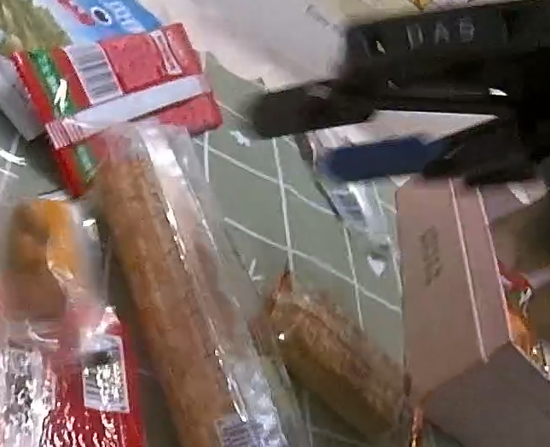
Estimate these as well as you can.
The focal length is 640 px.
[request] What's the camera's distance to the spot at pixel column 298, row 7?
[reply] approximately 0.438 meters
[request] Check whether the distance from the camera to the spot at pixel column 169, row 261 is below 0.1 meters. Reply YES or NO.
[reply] NO
